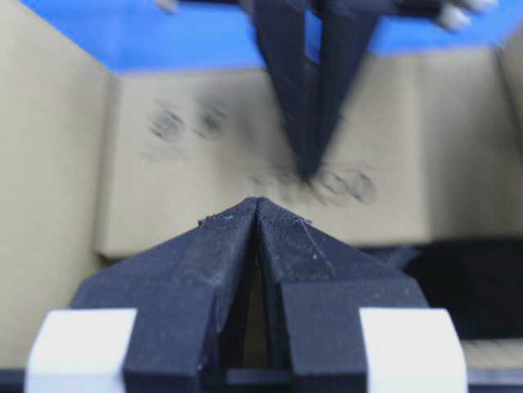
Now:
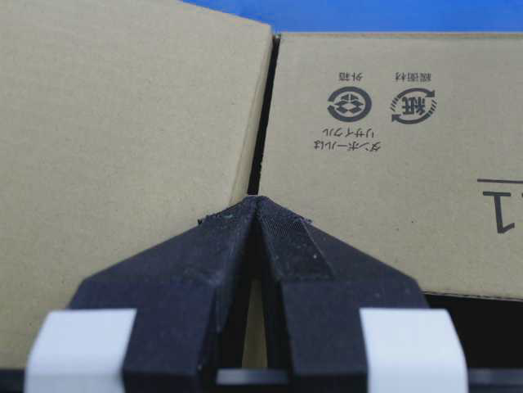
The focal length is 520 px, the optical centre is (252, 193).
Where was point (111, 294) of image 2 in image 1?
on the gripper
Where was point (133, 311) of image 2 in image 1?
on the gripper
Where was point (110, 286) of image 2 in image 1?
on the gripper
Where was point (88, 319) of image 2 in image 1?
on the gripper
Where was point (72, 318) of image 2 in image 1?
on the gripper
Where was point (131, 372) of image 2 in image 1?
on the gripper
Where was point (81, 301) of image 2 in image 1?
on the gripper
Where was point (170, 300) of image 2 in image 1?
on the gripper
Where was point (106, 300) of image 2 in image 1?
on the gripper
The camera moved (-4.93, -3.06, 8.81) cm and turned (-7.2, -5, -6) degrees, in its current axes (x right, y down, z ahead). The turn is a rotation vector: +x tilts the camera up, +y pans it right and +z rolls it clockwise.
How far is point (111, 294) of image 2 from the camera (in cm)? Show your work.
Same point in image 1: it moves with the camera, so can't triangulate
Depth ≈ 7.4 cm
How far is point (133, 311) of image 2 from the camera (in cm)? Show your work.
Same point in image 1: it moves with the camera, so can't triangulate
Depth ≈ 7.1 cm
